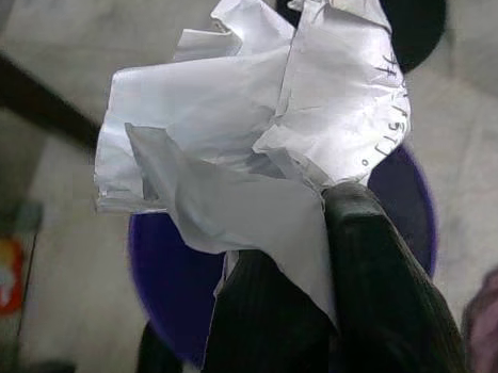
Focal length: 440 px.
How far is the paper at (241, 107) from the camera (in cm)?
12.3
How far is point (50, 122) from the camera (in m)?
0.499
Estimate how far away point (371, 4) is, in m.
0.124
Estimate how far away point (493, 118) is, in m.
0.663
